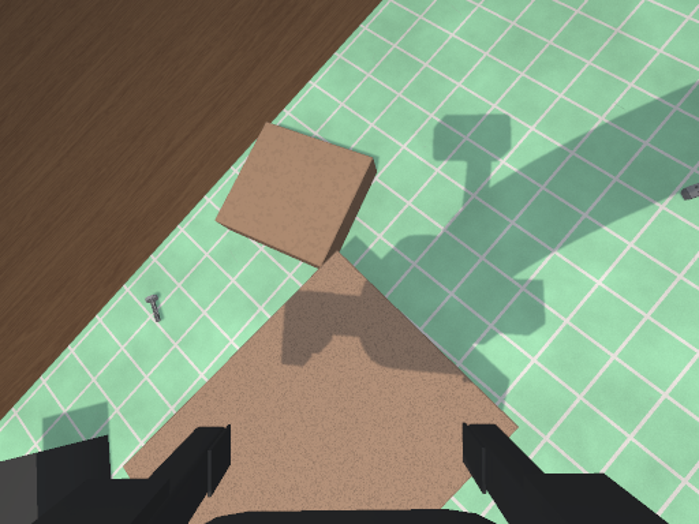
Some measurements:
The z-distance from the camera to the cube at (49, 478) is 0.252 meters.
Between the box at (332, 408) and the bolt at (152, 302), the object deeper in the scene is the bolt.
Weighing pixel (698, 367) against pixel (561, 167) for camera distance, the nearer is pixel (698, 367).
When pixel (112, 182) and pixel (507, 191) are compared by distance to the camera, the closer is pixel (507, 191).
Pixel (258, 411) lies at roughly 0.235 meters from the camera.
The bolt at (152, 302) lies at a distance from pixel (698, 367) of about 0.382 meters.
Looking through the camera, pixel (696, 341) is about 0.243 meters away.
